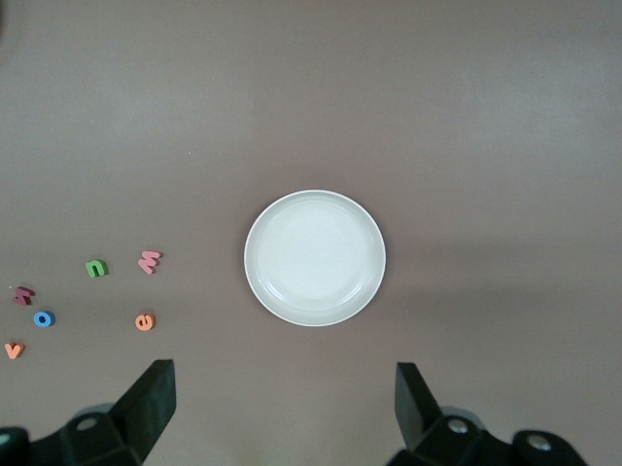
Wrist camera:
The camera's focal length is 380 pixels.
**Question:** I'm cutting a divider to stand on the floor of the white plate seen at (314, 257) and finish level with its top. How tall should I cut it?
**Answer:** 16 millimeters

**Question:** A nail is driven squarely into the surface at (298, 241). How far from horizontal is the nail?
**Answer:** 88°

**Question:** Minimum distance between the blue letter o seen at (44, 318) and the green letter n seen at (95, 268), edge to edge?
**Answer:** 91 millimeters

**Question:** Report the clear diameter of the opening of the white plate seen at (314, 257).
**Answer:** 186 millimeters

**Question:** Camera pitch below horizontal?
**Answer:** 80°

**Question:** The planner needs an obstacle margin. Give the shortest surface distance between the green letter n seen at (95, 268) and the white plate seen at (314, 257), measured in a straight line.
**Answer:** 206 millimeters

